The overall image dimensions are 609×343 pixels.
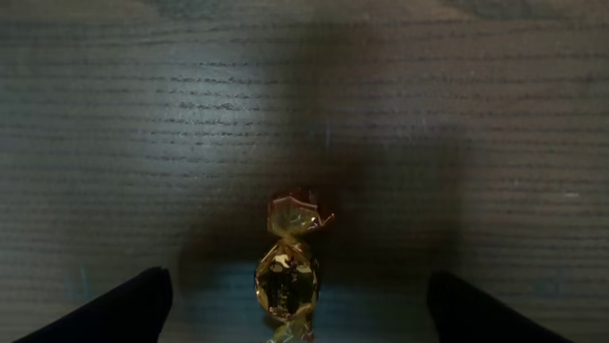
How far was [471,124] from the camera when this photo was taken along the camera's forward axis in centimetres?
9.9

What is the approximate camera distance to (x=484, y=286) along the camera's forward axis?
0.354 ft

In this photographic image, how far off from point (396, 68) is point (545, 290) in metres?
0.09

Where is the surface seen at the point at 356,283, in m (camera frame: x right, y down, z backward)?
(0.019, 0.038, -0.108)

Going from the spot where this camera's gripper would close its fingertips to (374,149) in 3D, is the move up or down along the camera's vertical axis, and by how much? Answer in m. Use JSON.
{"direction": "up", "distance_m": 0.039}

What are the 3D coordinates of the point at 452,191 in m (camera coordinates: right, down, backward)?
(0.049, 0.006, -0.102)

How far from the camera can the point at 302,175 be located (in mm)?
102

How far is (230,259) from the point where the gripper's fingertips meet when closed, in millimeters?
26

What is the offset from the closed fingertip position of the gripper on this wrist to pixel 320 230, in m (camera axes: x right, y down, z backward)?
(0.006, -0.012, -0.005)

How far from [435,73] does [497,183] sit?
0.04 m

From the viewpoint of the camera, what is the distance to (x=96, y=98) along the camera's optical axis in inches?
3.87

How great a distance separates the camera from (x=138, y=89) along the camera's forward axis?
0.10m

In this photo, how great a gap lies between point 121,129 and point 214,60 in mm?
38

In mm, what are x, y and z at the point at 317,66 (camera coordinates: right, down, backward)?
(4, -33, -96)

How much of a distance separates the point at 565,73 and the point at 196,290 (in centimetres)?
13.9

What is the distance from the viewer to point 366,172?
0.333ft

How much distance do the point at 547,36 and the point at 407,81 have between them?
0.144 ft

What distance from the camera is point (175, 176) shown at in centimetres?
10.2

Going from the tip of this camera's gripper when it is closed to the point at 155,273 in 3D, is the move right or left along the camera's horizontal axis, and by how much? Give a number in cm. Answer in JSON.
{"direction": "left", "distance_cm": 4.2}

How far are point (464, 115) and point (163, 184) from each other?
10.0 cm

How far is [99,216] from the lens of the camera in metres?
0.10

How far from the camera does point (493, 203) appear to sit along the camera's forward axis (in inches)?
4.05
